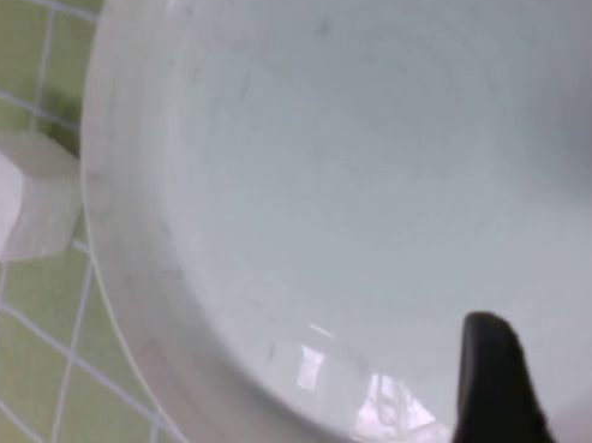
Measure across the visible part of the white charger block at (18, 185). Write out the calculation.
Actual size ≈ 4.4 cm
Opposite edges: (18, 131), (18, 259)
Size in pixels = 259 − 131 = 128 px
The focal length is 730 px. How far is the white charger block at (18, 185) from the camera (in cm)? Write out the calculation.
Distance = focal length × actual size ÷ size in pixels = 730 × 4.4 ÷ 128 = 25.1 cm
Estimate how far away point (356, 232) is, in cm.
19.5
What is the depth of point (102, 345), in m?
0.25
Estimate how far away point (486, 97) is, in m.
0.17
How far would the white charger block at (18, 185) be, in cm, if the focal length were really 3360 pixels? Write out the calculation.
Distance = focal length × actual size ÷ size in pixels = 3360 × 4.4 ÷ 128 = 115.5 cm
